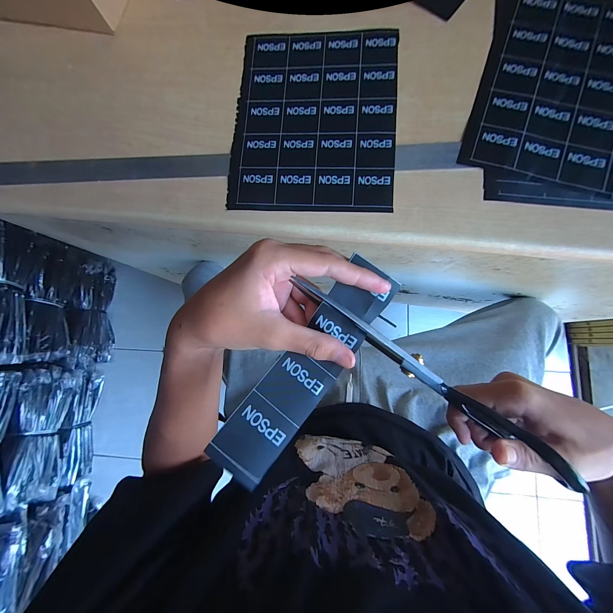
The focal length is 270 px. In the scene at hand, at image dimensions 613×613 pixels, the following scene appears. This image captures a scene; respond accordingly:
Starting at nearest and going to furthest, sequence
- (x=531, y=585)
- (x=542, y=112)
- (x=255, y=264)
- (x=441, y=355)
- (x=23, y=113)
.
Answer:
(x=255, y=264)
(x=531, y=585)
(x=542, y=112)
(x=23, y=113)
(x=441, y=355)

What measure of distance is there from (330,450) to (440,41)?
1.535 ft

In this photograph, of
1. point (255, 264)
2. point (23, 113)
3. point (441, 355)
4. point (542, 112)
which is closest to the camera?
point (255, 264)

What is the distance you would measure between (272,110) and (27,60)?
0.319m

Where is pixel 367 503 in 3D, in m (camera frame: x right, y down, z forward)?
(0.057, 0.184, 0.252)

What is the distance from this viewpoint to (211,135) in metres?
0.297

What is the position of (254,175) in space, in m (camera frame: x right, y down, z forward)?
(-0.055, -0.139, 0.286)

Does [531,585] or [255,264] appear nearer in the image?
[255,264]

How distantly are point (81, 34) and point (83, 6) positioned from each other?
36 millimetres

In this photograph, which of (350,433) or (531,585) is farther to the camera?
(350,433)

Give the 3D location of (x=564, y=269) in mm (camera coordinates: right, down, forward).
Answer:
(342, -49, 358)

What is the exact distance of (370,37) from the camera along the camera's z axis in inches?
11.59

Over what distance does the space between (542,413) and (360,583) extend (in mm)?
170

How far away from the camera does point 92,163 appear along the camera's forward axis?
0.311 meters

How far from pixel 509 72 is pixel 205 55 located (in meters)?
0.329

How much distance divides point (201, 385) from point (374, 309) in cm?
15.7

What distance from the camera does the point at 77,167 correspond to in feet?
1.017

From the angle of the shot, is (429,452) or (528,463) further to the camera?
(429,452)

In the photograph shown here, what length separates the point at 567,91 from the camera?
267 mm

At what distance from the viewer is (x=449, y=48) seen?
0.287m

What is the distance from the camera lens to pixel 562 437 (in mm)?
188

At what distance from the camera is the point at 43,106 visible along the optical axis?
32.1cm

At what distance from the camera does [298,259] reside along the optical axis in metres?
0.169
